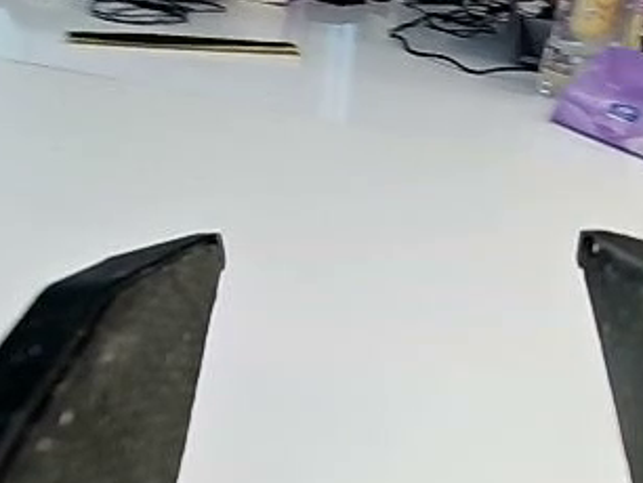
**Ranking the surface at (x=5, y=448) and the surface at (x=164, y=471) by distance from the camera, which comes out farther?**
The surface at (x=164, y=471)

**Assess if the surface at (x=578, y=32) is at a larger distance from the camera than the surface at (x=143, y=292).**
Yes

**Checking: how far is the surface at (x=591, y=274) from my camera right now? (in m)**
Approx. 0.089m

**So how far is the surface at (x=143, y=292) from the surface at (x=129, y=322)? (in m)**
Approx. 0.005m

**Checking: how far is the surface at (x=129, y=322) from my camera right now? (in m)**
Approx. 0.076m

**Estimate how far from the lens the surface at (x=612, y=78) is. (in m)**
Approx. 0.478m

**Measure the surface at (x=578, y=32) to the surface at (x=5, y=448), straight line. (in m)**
Approx. 0.601m

